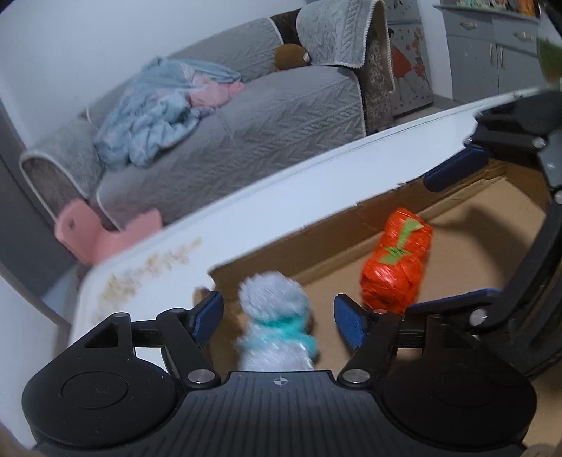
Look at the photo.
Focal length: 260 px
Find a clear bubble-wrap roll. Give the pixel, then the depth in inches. I don't see any clear bubble-wrap roll in this image.
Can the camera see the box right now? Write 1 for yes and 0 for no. 1
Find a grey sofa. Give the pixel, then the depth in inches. [263, 116], 33.7in
